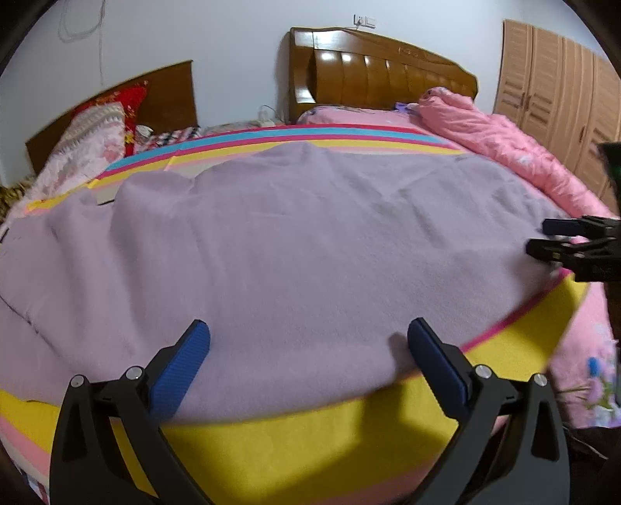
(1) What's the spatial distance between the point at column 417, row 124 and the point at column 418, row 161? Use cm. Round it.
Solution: 111 centimeters
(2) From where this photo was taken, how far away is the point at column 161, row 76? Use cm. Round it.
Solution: 91 centimeters
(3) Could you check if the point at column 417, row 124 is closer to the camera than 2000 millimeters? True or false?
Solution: true
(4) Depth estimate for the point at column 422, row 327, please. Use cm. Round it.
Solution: 10 centimeters
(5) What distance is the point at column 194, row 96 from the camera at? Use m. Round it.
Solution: 1.11 meters
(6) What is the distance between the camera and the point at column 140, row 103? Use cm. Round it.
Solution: 93 centimeters
